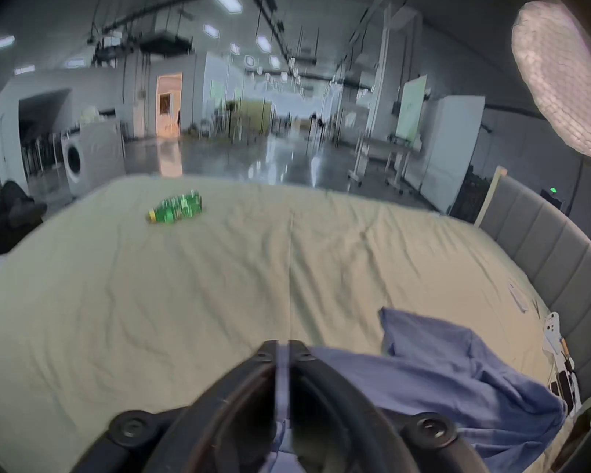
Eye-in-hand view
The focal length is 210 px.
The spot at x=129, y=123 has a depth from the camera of 14.8 feet.
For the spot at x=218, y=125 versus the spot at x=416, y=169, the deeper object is the spot at x=218, y=125.
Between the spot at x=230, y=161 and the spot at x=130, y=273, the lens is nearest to the spot at x=130, y=273.
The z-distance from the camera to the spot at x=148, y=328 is 0.8 feet.
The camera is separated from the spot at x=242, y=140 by 16.2 feet.
